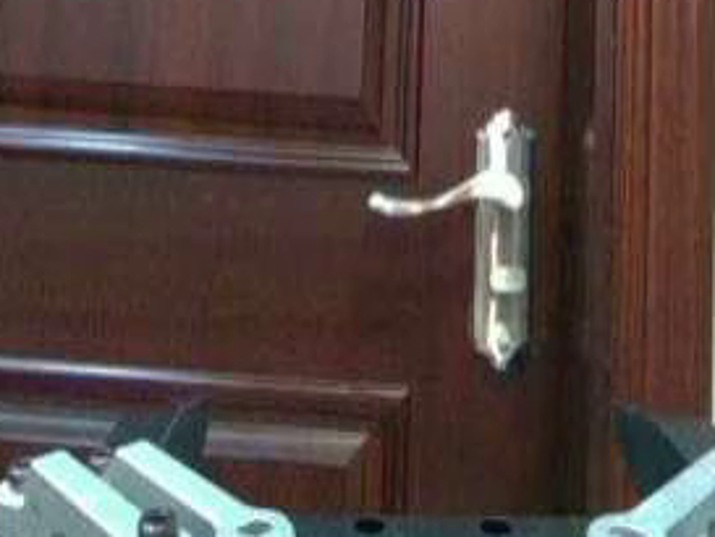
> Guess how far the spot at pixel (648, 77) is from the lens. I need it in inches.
21.8 in
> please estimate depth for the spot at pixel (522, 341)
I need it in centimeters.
66.0 cm
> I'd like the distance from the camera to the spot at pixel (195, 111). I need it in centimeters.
66.7 cm
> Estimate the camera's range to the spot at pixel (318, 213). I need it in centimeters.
66.7 cm
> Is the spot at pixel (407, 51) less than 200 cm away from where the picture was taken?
yes
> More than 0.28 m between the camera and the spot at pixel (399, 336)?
yes
